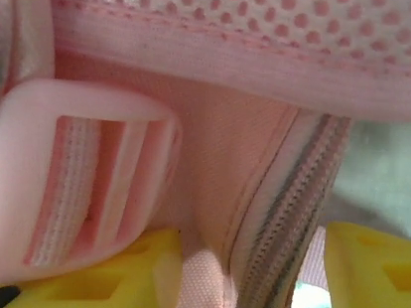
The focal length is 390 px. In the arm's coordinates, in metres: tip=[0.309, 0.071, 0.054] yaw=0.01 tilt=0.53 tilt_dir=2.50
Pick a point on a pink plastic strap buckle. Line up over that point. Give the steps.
Pink plastic strap buckle: at (67, 176)
Spot straight below the gripper: (251, 243)
Gap right in the picture ≈ -0.018 m
Gap up in the picture ≈ 0.026 m
Picture right, in the arm's axes = (cos(yaw), sin(yaw)) = (cos(0.01), sin(0.01)) = (1.000, 0.010)
Picture up, in the arm's axes = (-sin(yaw), cos(yaw)) = (-0.010, 1.000)
Move = gap right × picture right + gap up × picture up = -0.018 × (1.000, 0.010) + 0.026 × (-0.010, 1.000) = (-0.018, 0.026) m
Target = tip + move = (0.309, 0.071) + (-0.018, 0.026) = (0.291, 0.097) m
Distance to move = √((-0.018)² + 0.026²) = 0.032 m
Lined up before the move (within 0.02 m)? 0.032 ≥ 0.02, so no
